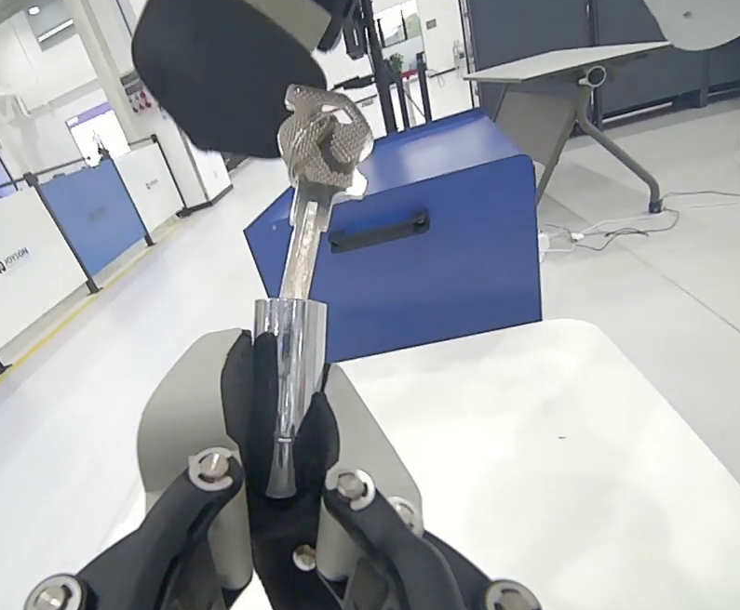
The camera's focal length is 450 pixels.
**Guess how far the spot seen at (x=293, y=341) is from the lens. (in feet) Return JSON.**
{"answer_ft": 0.4}

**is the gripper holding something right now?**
Yes, it's gripping a shiny metal part.

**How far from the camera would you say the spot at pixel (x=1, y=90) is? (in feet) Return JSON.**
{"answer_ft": 16.1}

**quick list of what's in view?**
A gripper holding a shiny metal part with a key-like piece, a blue cabinet with a black handle, a white tabletop, a folding table, cables on the floor and barrier panels.

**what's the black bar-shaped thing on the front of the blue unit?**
a handle

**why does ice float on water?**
Ice is less dense than liquid water because its molecules sit in a more open structure when frozen.

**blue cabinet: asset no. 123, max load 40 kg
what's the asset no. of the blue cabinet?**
123

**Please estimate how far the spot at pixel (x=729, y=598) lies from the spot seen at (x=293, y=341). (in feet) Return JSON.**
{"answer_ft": 1.2}

